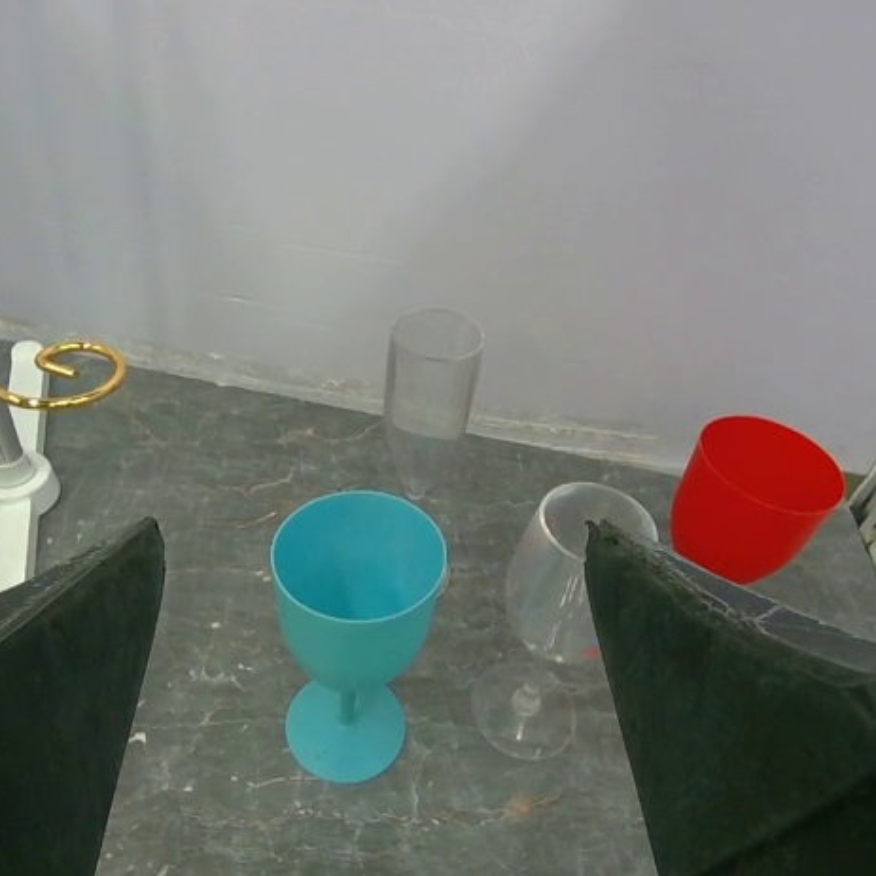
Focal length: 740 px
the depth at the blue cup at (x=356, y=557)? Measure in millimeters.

around 402 mm

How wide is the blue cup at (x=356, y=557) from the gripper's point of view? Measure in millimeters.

around 69 mm

